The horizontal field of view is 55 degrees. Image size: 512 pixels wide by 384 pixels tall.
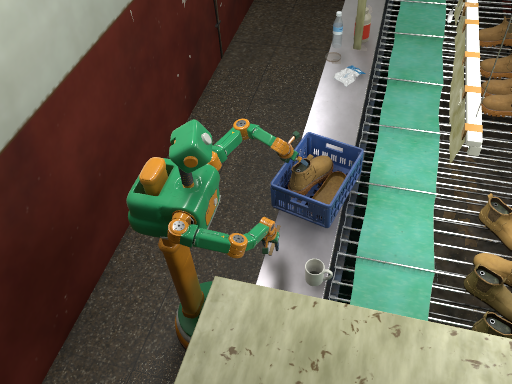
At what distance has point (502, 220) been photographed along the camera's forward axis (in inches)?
83.68

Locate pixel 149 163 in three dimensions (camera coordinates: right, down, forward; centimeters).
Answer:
(-40.7, -10.9, 186.8)

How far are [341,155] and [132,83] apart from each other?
1.427 metres

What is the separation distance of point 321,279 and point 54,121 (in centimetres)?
147.3

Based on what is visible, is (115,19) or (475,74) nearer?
(475,74)

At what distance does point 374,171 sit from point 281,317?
1.333 meters

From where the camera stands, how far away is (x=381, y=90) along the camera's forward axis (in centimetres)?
343.3

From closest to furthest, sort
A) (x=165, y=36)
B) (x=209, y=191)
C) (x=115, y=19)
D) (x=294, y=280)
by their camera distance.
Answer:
(x=209, y=191), (x=294, y=280), (x=115, y=19), (x=165, y=36)

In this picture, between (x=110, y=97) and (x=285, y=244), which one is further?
(x=110, y=97)

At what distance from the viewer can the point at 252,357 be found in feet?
4.225

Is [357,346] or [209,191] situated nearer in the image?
[357,346]

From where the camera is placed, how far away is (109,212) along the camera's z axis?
3.016m

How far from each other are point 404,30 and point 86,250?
2.523 meters

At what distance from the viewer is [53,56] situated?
2.281m

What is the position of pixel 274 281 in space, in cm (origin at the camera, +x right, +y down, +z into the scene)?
(7.8, 38.0, 207.2)

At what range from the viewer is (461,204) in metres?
2.722

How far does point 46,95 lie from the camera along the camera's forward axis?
2279 millimetres

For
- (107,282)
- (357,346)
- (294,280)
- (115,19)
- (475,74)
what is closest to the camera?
(357,346)

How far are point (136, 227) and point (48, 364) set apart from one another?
4.148 ft

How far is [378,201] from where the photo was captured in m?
2.361

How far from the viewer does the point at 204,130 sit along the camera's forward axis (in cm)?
171.8

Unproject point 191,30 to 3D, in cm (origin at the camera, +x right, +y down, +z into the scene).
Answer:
(-49.8, -124.8, 377.2)

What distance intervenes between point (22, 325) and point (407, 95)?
2.421 metres
